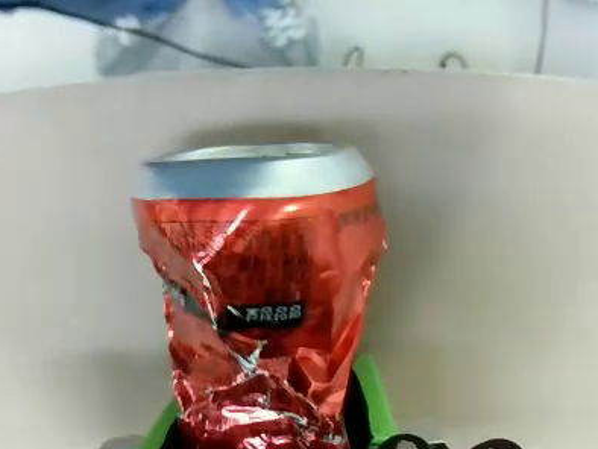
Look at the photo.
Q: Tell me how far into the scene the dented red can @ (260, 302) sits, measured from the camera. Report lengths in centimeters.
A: 10.5
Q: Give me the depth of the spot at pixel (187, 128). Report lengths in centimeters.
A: 14.5
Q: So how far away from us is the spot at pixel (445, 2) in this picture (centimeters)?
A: 83.5
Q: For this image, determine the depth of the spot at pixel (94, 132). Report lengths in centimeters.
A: 14.5
